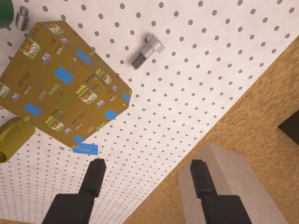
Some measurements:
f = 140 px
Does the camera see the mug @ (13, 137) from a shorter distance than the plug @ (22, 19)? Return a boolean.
false
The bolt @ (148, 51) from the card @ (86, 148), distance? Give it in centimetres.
approximately 38.2 centimetres
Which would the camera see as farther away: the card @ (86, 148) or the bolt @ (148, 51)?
the card
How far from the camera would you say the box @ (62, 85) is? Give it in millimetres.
approximately 264 millimetres
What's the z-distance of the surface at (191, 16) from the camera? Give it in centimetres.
approximately 27.5 centimetres
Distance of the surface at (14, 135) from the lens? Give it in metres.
approximately 0.373 metres
